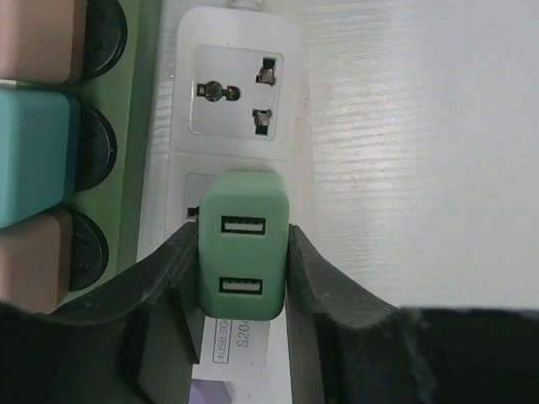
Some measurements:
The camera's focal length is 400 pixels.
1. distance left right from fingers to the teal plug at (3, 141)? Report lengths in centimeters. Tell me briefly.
6.5 cm left, roughly.
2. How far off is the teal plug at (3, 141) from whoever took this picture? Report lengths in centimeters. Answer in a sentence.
That's 10.8 cm.
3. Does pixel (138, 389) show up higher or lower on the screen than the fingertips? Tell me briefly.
In the photo, pixel (138, 389) appears lower than the fingertips.
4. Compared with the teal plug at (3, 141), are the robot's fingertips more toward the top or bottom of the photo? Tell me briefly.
The robot's fingertips are closer to the bottom edge than the teal plug at (3, 141).
